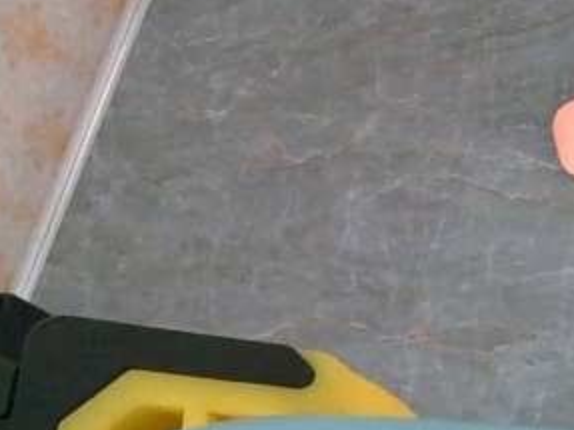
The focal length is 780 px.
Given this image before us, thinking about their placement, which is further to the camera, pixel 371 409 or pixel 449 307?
pixel 449 307

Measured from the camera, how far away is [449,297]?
460 millimetres

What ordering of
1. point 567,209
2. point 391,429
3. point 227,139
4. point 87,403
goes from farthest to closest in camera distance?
point 227,139, point 567,209, point 87,403, point 391,429

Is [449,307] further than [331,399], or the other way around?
[449,307]

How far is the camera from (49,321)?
0.352 ft

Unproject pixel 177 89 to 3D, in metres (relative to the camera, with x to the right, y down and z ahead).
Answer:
(-0.084, -0.096, 0.624)

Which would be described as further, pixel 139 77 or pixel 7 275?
pixel 7 275

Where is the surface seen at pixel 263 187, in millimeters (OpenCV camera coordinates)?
(-16, -19, 555)

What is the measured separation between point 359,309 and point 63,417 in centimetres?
39.5

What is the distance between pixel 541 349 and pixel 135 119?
371mm

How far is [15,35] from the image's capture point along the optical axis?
26.97 inches

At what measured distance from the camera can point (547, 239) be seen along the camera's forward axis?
438mm

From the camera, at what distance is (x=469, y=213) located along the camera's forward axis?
46.8 cm

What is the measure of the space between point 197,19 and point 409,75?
0.654ft

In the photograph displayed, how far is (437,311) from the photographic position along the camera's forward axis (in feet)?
1.515

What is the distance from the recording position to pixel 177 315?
0.566m

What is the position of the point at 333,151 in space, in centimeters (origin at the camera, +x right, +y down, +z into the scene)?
(3.2, -4.2, 53.1)

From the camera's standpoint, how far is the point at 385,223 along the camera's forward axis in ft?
1.628

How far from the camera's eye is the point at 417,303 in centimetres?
47.0

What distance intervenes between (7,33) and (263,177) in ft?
0.906

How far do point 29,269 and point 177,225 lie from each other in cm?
17.2

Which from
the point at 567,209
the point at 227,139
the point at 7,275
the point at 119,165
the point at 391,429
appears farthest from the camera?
the point at 7,275

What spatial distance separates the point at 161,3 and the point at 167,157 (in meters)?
0.136
